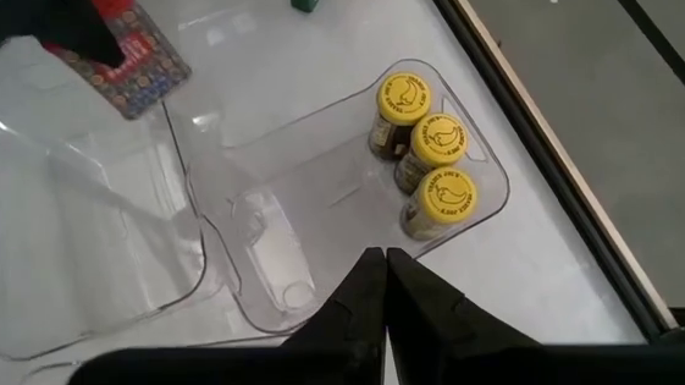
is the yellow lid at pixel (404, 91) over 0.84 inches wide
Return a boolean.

true

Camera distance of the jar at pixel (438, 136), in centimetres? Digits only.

35.1

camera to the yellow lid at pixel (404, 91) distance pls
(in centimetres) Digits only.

36.4

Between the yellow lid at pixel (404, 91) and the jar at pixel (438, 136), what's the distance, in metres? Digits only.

0.054

